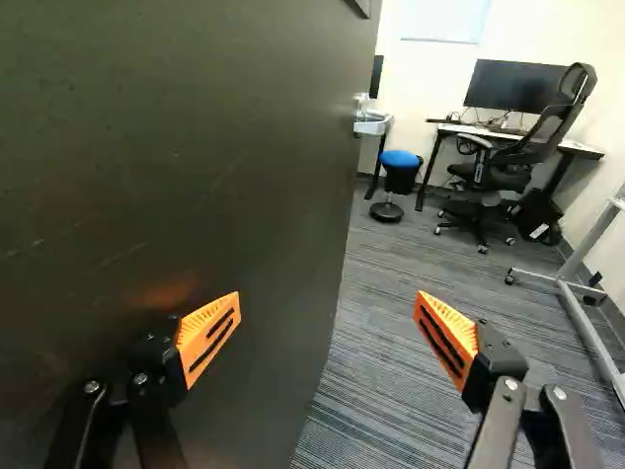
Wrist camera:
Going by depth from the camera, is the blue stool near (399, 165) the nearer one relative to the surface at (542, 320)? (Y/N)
N.

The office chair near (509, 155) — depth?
Close to 1.53 metres.

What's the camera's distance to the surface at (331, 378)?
Looks like 0.98 metres.

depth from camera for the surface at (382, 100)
Approximately 2.59 metres.

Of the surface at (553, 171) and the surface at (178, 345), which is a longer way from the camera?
The surface at (553, 171), by depth.

